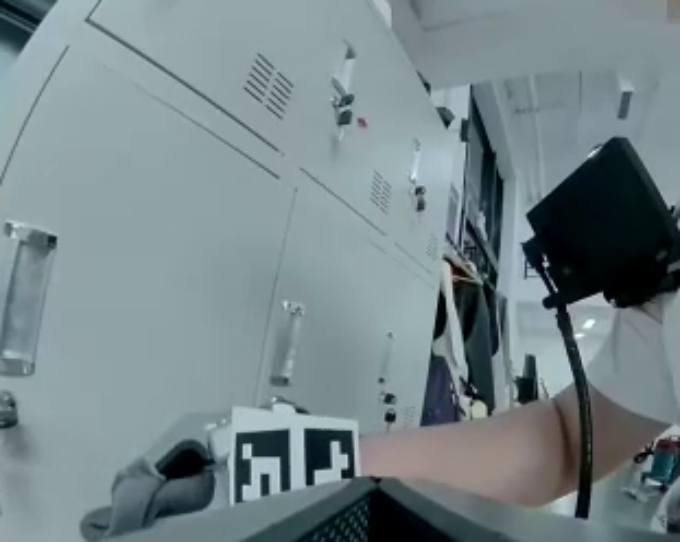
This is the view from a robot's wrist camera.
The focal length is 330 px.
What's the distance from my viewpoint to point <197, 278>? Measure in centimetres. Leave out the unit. 32.0
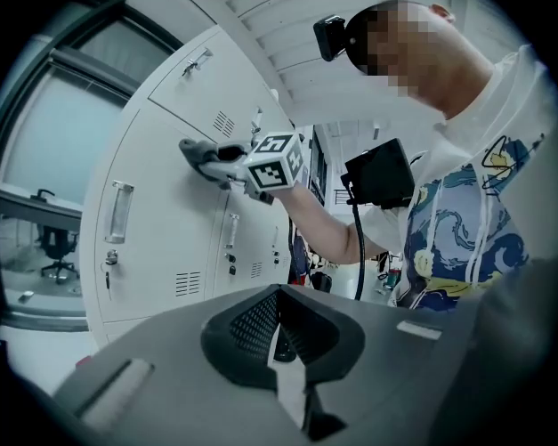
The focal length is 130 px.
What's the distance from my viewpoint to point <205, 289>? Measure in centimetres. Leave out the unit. 32.6
